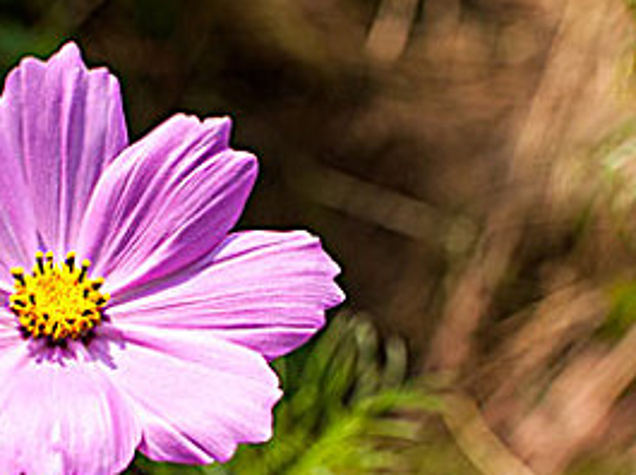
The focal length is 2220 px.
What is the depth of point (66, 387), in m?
0.290
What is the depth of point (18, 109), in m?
0.307
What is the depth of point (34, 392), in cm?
28.9
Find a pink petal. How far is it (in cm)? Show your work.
Pixel: (243, 293)
Edge pixels: (109, 310), (334, 281)
Span in the image = sqrt((334 - 109)^2 + (310 - 281)^2) = 227 px
Physical span: about 3.0 cm
Distance = focal length * physical span / span in the image = 2220 * 3.0 / 227 = 29.3 cm
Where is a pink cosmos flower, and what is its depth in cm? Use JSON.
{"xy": [61, 281], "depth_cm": 30.6}
